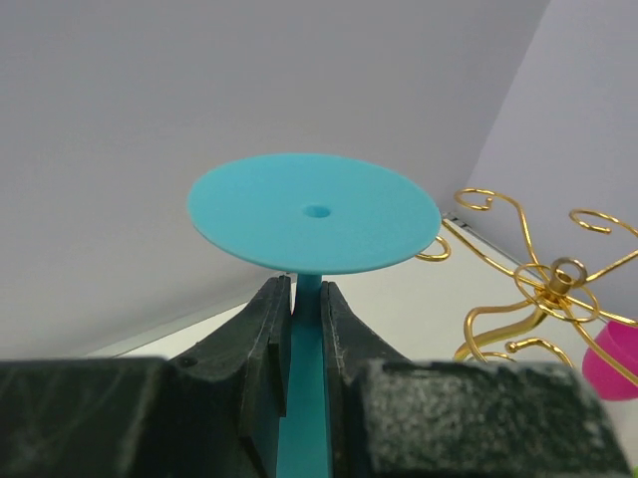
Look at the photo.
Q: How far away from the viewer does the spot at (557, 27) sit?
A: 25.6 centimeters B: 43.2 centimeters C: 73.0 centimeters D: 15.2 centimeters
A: C
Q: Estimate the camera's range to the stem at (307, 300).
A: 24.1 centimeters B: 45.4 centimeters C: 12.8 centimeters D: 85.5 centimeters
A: C
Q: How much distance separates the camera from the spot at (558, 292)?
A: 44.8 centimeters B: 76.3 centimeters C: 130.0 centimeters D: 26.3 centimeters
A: D
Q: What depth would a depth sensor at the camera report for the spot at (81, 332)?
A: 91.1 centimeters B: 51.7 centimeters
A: B
